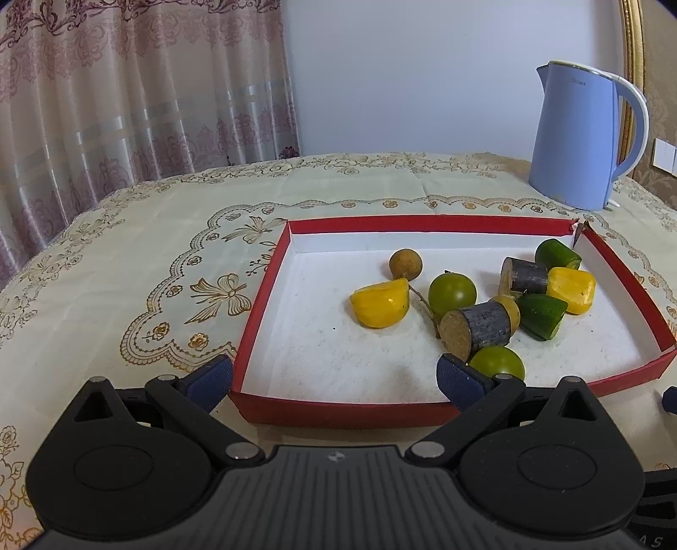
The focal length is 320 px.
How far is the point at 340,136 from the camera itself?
1212mm

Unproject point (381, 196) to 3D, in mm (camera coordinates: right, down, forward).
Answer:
(62, -115, 419)

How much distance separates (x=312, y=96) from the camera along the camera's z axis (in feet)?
3.781

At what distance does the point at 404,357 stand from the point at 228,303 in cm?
15.2

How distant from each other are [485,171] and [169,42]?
93.3cm

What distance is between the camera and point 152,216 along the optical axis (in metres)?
0.442

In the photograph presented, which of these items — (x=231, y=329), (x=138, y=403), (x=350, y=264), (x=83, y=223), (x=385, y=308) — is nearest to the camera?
(x=138, y=403)

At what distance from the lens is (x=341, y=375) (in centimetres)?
19.3

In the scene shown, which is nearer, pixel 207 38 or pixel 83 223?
pixel 83 223

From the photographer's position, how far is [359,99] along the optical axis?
1090 millimetres

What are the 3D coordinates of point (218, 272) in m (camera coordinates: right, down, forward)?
(-0.115, -0.009, 0.297)

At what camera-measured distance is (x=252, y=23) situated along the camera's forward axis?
88.6 cm

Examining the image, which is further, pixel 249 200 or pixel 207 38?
pixel 207 38

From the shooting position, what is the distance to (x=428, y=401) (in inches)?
6.77

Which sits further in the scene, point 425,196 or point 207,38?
point 207,38

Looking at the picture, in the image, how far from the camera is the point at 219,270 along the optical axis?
11.84 inches

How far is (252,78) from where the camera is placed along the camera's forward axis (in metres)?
1.018

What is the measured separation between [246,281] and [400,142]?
1067 millimetres

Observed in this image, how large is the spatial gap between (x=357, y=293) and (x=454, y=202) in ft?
0.805

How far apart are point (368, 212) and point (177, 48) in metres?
0.866

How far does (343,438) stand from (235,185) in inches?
18.15

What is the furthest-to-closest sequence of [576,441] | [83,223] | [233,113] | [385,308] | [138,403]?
[233,113], [83,223], [385,308], [138,403], [576,441]

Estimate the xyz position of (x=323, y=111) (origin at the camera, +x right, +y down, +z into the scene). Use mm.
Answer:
(-51, -700, 1174)
